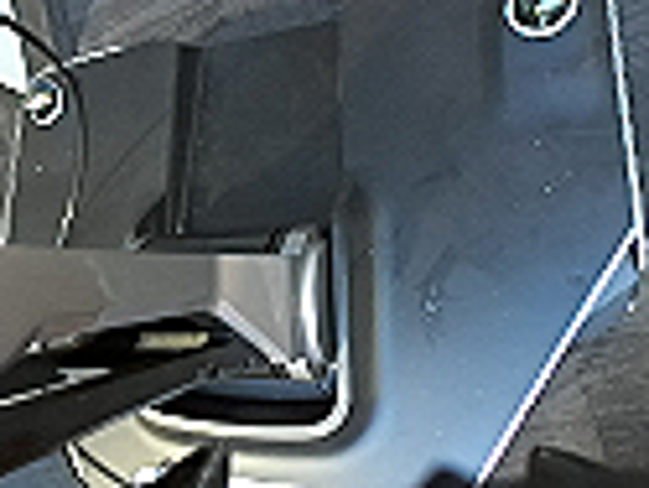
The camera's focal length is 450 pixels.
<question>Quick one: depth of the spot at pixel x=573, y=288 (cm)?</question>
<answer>35.0</answer>
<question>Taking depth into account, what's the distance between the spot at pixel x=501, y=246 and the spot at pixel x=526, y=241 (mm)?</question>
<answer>19</answer>
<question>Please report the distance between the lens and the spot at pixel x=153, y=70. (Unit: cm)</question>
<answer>51.8</answer>
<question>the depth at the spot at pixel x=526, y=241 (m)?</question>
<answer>0.368</answer>
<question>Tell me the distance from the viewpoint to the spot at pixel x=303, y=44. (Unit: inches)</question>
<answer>19.5</answer>
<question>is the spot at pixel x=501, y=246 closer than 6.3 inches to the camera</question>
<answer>no</answer>
